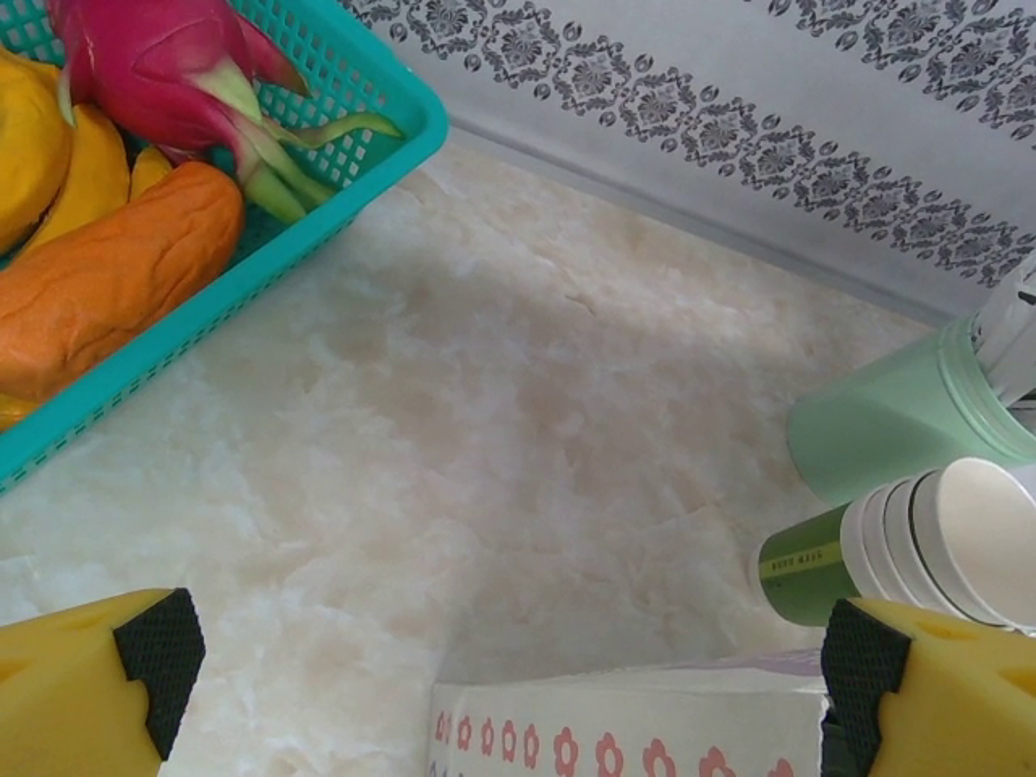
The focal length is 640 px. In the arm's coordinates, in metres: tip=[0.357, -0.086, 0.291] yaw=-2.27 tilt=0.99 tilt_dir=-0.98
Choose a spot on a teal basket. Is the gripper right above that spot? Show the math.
Teal basket: at (353, 73)
Spot straight below the gripper: (296, 688)
Gap right in the picture: about -0.030 m (as if seen from straight overhead; perspective puts the point's pixel right of the landing spot)
Gap up in the picture: about 0.334 m
Picture right, in the arm's axes = (cos(yaw), sin(yaw)) = (cos(-2.27), sin(-2.27)) = (-0.644, -0.765)
Picture up, in the arm's axes = (-sin(yaw), cos(yaw)) = (0.765, -0.644)
Move = gap right * picture right + gap up * picture up = -0.030 * (-0.644, -0.765) + 0.334 * (0.765, -0.644) = (0.275, -0.192) m
Goal = tip + move = (0.357, -0.086) + (0.275, -0.192) = (0.632, -0.278) m
Length of the move = sqrt(0.275^2 + (-0.192)^2) = 0.335 m
Lined up (within 0.02 m)? 0.335 >= 0.02, so no
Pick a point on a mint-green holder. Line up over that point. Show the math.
Mint-green holder: at (918, 408)
Spot straight below the gripper: (296, 688)
Gap right in the picture: about 0.353 m
Gap up in the picture: about 0.171 m
Picture right, in the arm's axes = (cos(yaw), sin(yaw)) = (cos(-2.27), sin(-2.27)) = (-0.644, -0.765)
Picture up, in the arm's axes = (-sin(yaw), cos(yaw)) = (0.765, -0.644)
Move = gap right * picture right + gap up * picture up = 0.353 * (-0.644, -0.765) + 0.171 * (0.765, -0.644) = (-0.097, -0.380) m
Goal = tip + move = (0.357, -0.086) + (-0.097, -0.380) = (0.260, -0.466) m
Length of the move = sqrt((-0.097)^2 + (-0.380)^2) = 0.392 m
Lined up already (within 0.02 m)? 0.392 >= 0.02, so no
